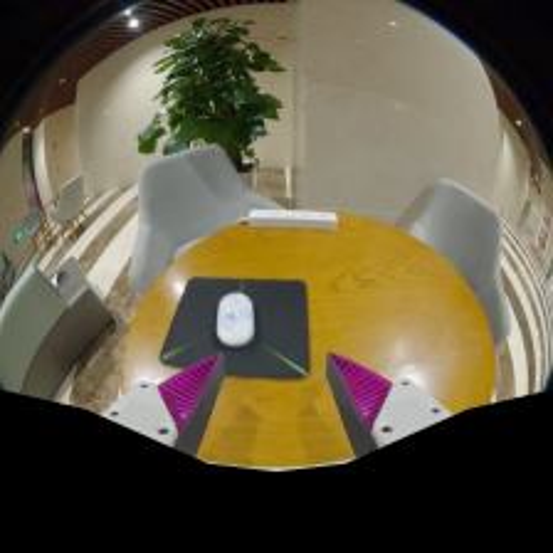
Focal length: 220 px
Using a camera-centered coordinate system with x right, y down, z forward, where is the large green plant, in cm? -52.5, -109.6, 94.2
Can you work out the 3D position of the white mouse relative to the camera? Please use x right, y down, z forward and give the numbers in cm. -6.3, 7.9, 32.4
